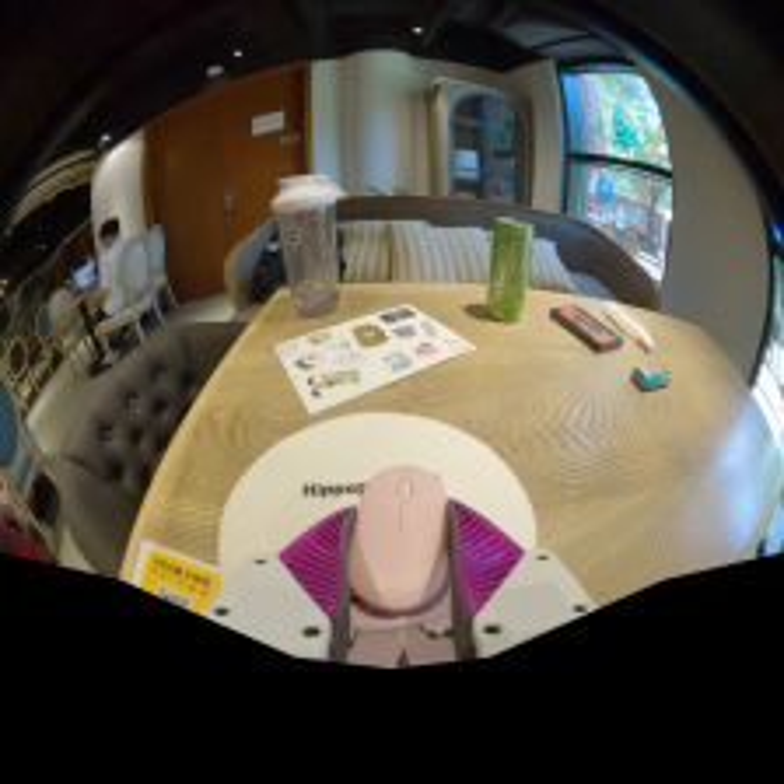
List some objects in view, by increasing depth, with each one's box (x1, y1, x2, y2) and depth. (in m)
yellow and white card: [133, 539, 220, 612]; 0.148 m
white round placemat: [217, 413, 536, 581]; 0.231 m
clear plastic cup: [273, 175, 346, 318]; 0.330 m
white sticker sheet: [276, 304, 476, 413]; 0.346 m
green can: [486, 217, 536, 322]; 0.347 m
white pen: [602, 301, 654, 354]; 0.431 m
striped cushion: [483, 231, 578, 294]; 1.052 m
striped cushion: [388, 220, 490, 284]; 1.097 m
striped cushion: [340, 220, 392, 284]; 1.220 m
small blue object: [595, 175, 612, 203]; 1.336 m

